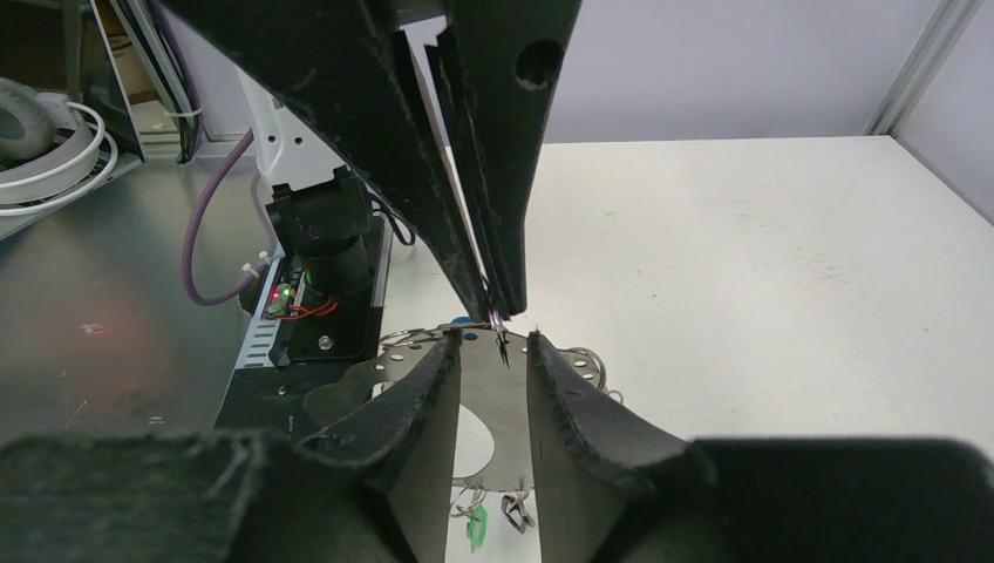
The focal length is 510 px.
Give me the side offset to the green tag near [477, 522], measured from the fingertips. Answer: 0.013 m left.
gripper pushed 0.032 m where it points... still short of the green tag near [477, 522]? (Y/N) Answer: N
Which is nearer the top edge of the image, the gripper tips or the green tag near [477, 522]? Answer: The gripper tips.
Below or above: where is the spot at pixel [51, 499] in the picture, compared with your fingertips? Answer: Below.
